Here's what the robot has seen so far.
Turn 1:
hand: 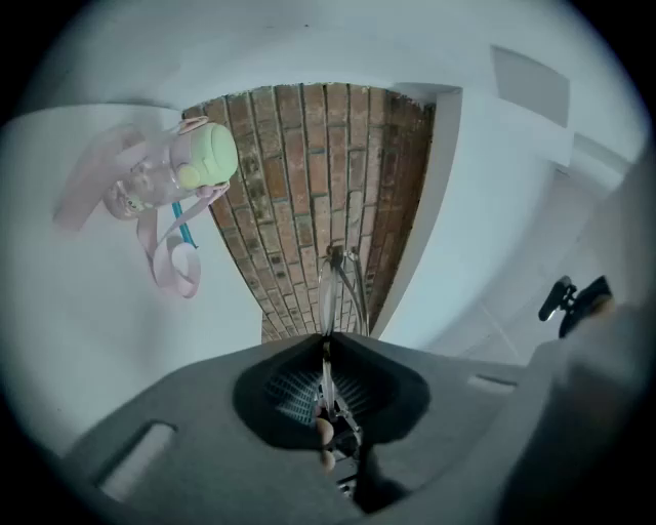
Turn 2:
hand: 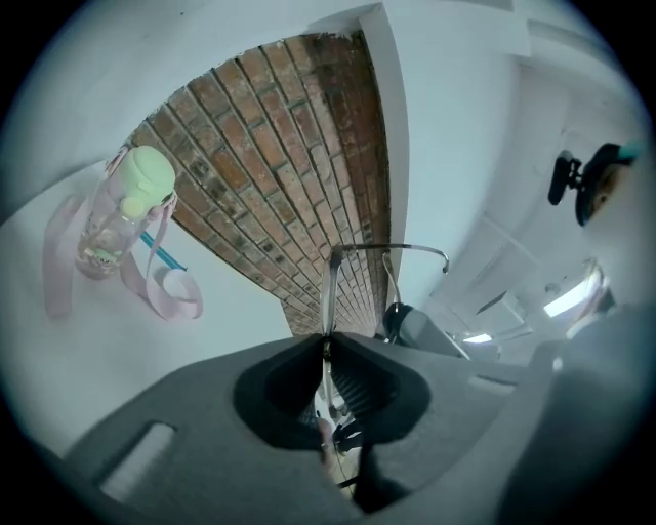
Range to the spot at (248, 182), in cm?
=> 36.3 cm
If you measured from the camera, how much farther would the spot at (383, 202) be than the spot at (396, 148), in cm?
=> 27.9 cm
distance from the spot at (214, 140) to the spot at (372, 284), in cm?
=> 131.9 cm
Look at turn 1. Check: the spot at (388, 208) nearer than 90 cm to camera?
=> yes
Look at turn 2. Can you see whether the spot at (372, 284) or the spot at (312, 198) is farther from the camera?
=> the spot at (372, 284)
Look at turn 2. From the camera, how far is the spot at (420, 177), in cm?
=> 46.3 cm
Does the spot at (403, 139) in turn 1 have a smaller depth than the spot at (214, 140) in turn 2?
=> no
